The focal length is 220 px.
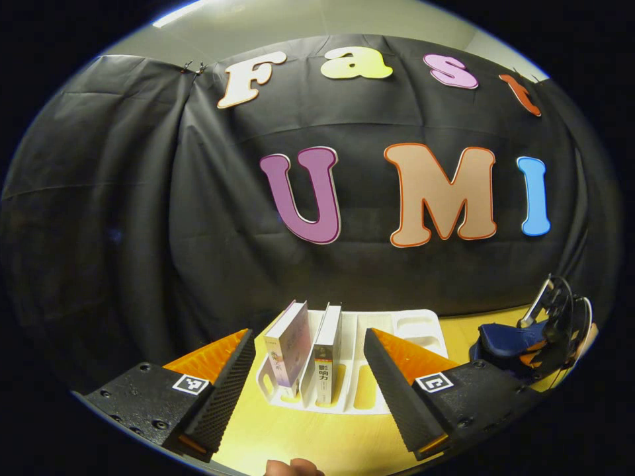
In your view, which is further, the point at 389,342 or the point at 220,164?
the point at 220,164

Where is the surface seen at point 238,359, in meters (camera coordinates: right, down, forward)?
(-0.044, 0.079, 0.096)

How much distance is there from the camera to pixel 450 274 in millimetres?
561

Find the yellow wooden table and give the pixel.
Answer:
[296, 436]

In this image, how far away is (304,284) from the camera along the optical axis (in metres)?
0.72

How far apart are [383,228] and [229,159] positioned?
0.59m

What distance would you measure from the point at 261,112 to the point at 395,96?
1.531 feet

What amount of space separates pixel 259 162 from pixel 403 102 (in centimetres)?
52.2

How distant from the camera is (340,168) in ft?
1.89

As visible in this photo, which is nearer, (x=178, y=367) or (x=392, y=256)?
(x=178, y=367)

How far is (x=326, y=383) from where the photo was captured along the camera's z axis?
11.18 inches

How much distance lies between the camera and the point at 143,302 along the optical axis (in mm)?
508

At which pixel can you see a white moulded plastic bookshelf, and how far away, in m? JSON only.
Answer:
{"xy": [415, 327], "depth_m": 0.390}

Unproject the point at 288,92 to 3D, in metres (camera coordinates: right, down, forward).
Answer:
(-0.094, -0.594, 0.584)

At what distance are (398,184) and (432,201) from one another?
110 millimetres

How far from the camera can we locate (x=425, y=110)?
1.513 feet

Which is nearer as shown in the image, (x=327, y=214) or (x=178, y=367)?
(x=178, y=367)

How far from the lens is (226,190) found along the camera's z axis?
672 millimetres

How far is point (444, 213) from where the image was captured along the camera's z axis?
51.1 centimetres
